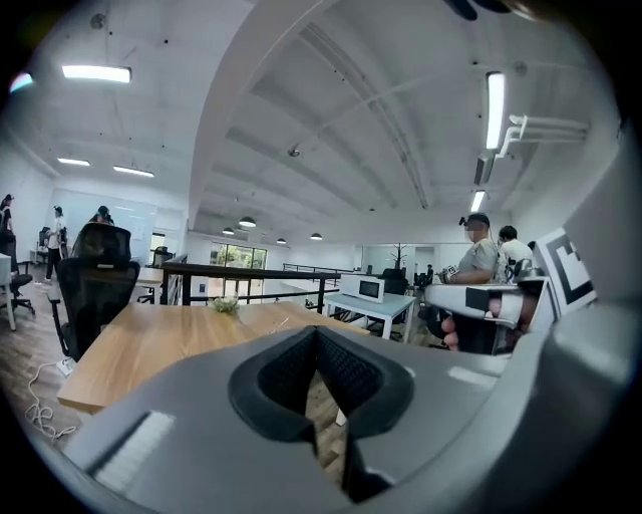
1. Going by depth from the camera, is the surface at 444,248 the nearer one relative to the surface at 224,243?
Yep
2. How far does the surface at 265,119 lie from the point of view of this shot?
~225 cm
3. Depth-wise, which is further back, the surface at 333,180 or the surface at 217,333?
The surface at 333,180
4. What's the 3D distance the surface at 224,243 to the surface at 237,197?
~213 cm
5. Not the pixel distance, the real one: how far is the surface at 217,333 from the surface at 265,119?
~347 cm
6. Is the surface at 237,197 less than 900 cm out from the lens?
Yep
